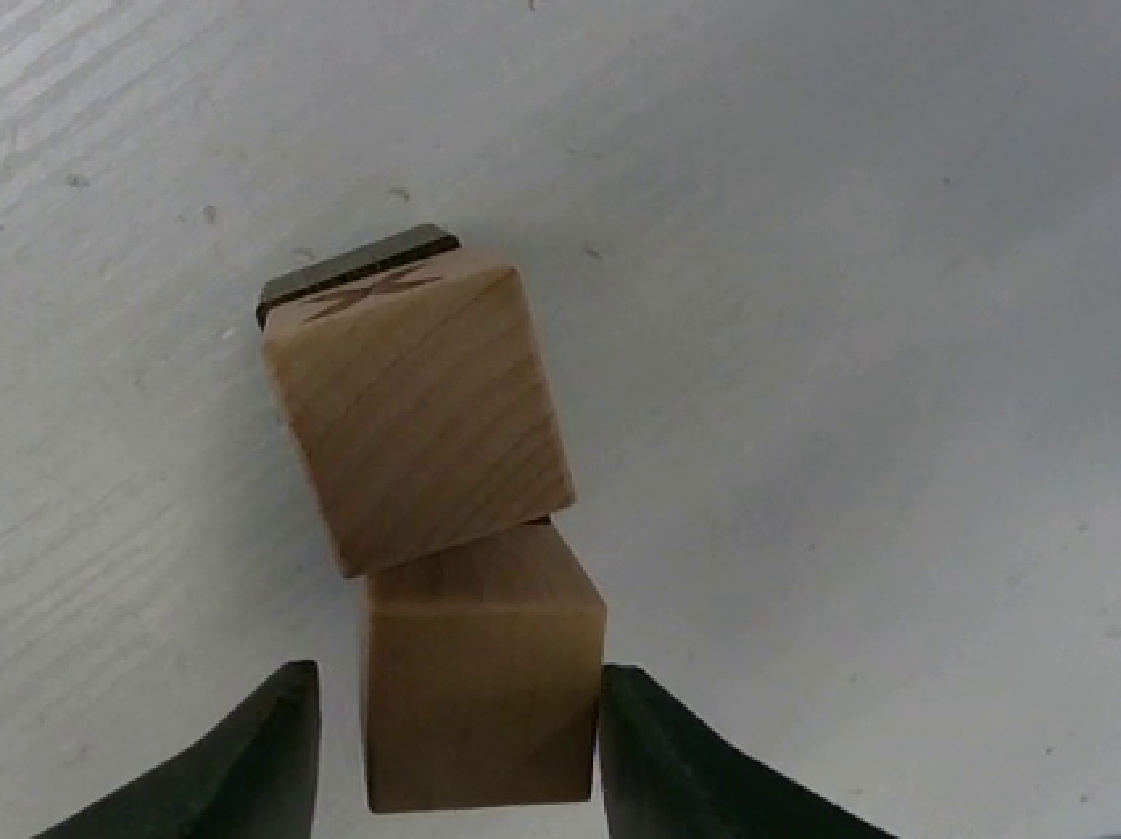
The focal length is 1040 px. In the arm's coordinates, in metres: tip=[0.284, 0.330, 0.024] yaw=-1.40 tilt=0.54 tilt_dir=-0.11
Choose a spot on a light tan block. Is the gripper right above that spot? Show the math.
Light tan block: pixel (481, 713)
Where the gripper would land: (467, 647)
Error right in the image: about -0.001 m
Error up in the image: about -0.001 m
Image right, in the arm's axes = (cos(yaw), sin(yaw)) = (cos(-1.40), sin(-1.40)) = (0.170, -0.985)
Image up, in the arm's axes = (-sin(yaw), cos(yaw)) = (0.985, 0.170)
Move = error right * image right + error up * image up = -0.001 * (0.170, -0.985) + (-0.001) * (0.985, 0.170) = (-0.001, 0.001) m
New position = tip + move = (0.284, 0.330) + (-0.001, 0.001) = (0.283, 0.331) m
Length of the move = sqrt((-0.001)^2 + 0.001^2) = 0.001 m
Lined up (within 0.02 m)? 0.001 < 0.02, so yes
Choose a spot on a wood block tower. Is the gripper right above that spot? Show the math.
Wood block tower: pixel (418, 402)
Where the gripper would land: (467, 647)
Error right in the image: about -0.008 m
Error up in the image: about 0.041 m
Image right, in the arm's axes = (cos(yaw), sin(yaw)) = (cos(-1.40), sin(-1.40)) = (0.170, -0.985)
Image up, in the arm's axes = (-sin(yaw), cos(yaw)) = (0.985, 0.170)
Move = error right * image right + error up * image up = -0.008 * (0.170, -0.985) + 0.041 * (0.985, 0.170) = (0.039, 0.015) m
New position = tip + move = (0.284, 0.330) + (0.039, 0.015) = (0.323, 0.345) m
Length of the move = sqrt(0.039^2 + 0.015^2) = 0.042 m
Lined up (within 0.02 m)? 0.042 >= 0.02, so no
